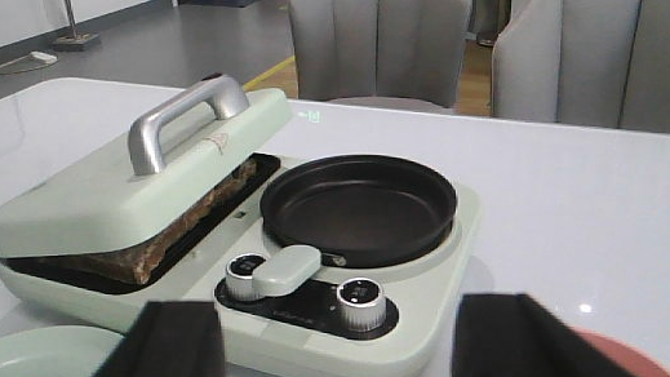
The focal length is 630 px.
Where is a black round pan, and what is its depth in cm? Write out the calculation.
Pixel: (371, 209)
Edge pixels: (261, 211), (455, 211)
Span in pixels = 455 − 261 = 194 px
Actual span ≈ 15.7 cm
Distance from the camera = focal length × actual span ÷ span in pixels = 630 × 15.7 ÷ 194 = 51.0 cm
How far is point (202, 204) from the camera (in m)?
0.538
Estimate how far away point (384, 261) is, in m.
0.467
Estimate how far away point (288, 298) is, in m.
0.442
